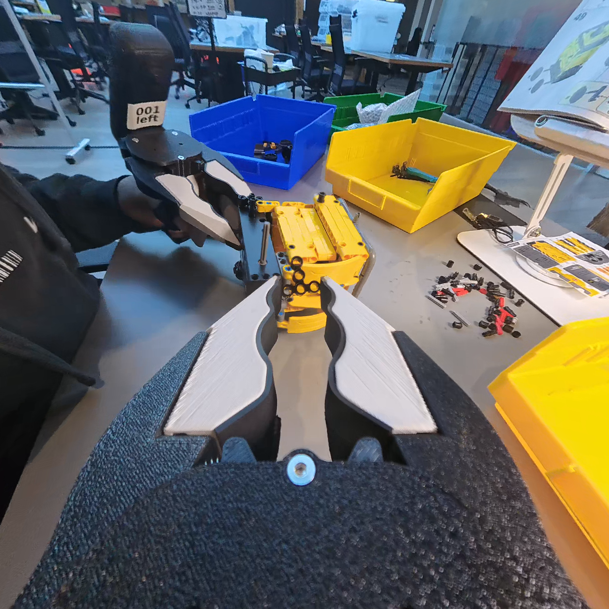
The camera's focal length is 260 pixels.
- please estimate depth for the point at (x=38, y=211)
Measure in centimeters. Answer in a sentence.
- The z-distance from the camera to the point at (x=38, y=211) is 24.3 cm.
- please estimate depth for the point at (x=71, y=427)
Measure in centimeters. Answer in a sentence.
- The z-distance from the camera to the point at (x=71, y=427) is 19.9 cm.
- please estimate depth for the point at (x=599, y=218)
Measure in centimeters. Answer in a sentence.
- The z-distance from the camera to the point at (x=599, y=218) is 184.2 cm.
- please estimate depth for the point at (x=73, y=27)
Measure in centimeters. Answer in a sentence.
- The z-distance from the camera to the point at (x=73, y=27) is 300.8 cm.
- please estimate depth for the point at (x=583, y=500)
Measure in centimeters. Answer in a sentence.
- The z-distance from the camera to the point at (x=583, y=500) is 15.4 cm.
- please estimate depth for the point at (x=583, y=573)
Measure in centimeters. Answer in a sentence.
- The z-distance from the camera to the point at (x=583, y=573) is 16.0 cm.
